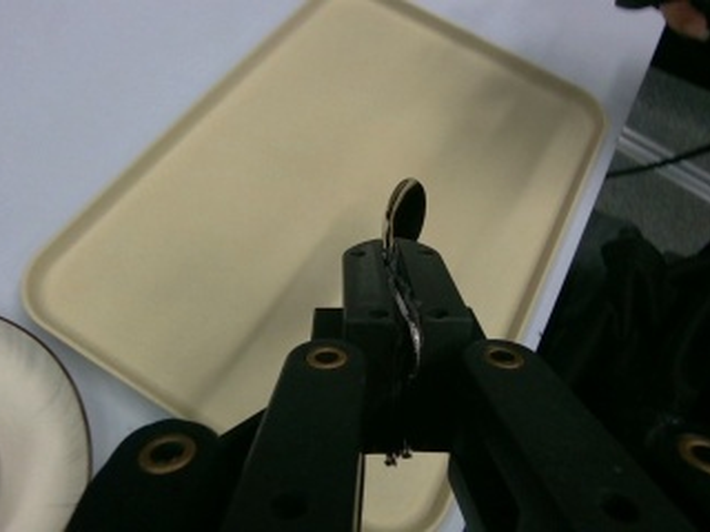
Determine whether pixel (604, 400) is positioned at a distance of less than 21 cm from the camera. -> nope
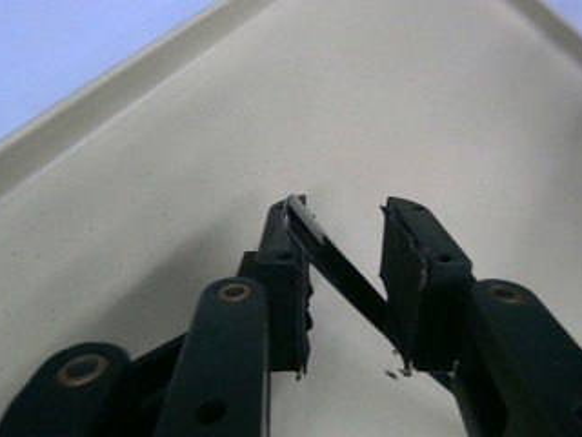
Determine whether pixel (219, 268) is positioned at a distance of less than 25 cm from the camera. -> yep
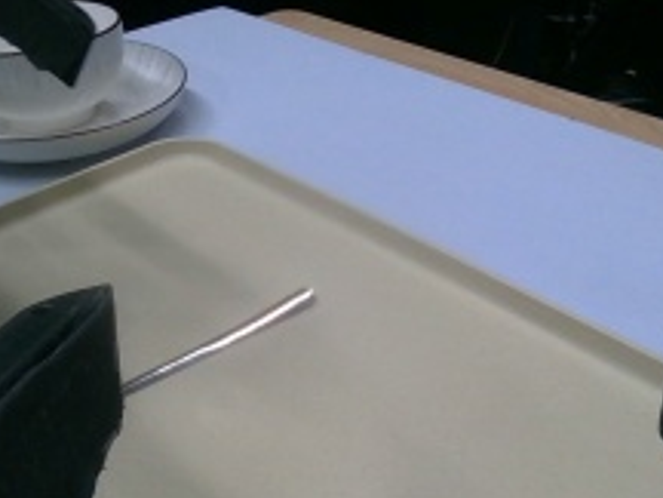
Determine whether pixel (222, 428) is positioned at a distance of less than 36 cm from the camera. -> yep
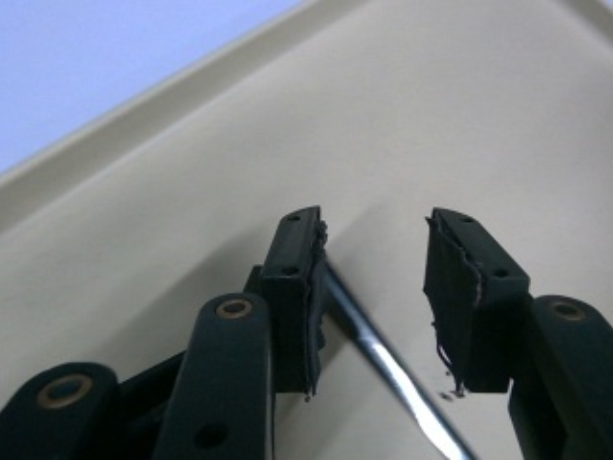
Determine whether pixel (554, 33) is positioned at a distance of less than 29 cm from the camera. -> yep
